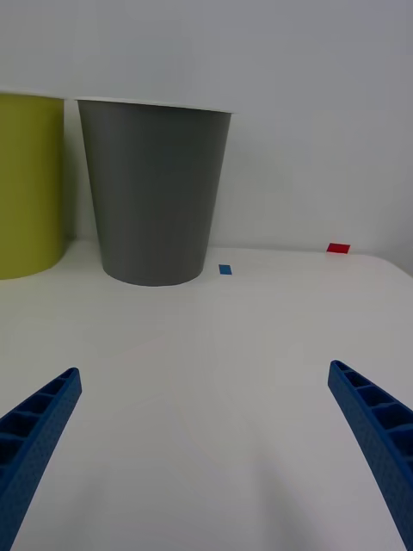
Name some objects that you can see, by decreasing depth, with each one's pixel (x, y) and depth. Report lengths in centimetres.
- gray cup: [154, 170]; 39.1 cm
- yellow cup: [32, 126]; 38.7 cm

